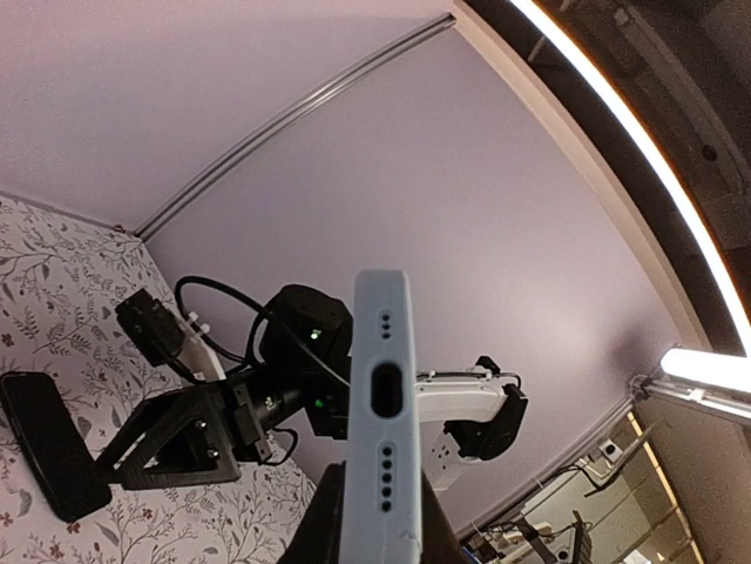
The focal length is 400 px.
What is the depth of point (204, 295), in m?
0.83
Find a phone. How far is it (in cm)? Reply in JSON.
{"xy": [381, 522], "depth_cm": 5.5}
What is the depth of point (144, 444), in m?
0.20
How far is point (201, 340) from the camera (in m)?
0.27
